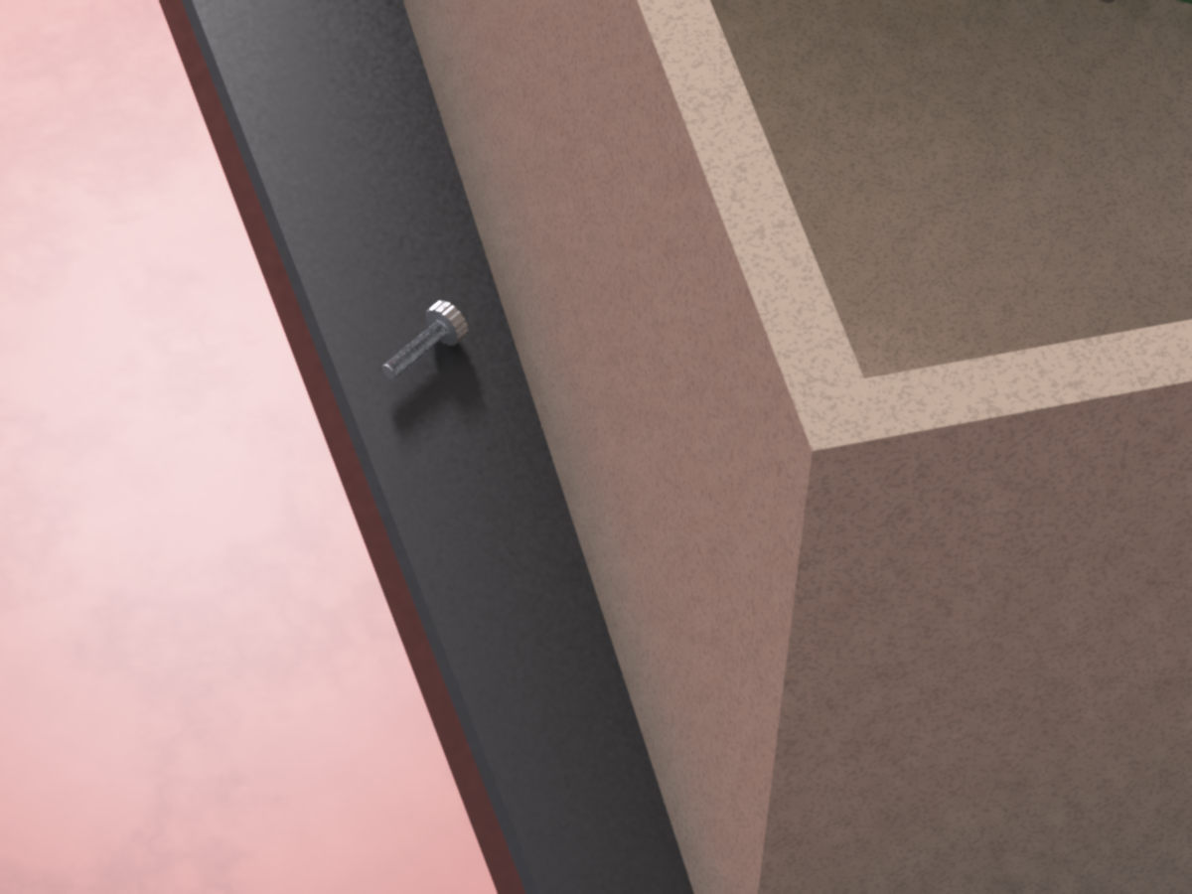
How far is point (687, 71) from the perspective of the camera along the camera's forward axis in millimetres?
555

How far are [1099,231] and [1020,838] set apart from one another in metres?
0.200

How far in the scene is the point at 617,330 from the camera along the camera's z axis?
631 millimetres

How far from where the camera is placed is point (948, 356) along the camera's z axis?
2.429ft

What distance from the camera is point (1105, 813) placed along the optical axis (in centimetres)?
60.8

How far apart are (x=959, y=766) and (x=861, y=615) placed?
5.4 cm

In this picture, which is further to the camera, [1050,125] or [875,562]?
[1050,125]

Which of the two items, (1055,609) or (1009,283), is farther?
(1009,283)

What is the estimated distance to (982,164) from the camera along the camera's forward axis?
778 millimetres

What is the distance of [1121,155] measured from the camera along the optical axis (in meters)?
0.781

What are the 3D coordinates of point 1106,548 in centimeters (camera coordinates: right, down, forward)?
(8.1, 1.6, 54.4)

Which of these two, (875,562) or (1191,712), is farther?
(1191,712)

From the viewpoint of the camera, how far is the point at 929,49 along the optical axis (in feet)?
2.628

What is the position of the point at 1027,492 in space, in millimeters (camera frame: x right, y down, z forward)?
(66, 7, 527)

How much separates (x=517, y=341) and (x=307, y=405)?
3.614ft

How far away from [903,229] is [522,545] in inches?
4.80

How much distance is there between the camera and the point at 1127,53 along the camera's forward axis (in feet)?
2.632
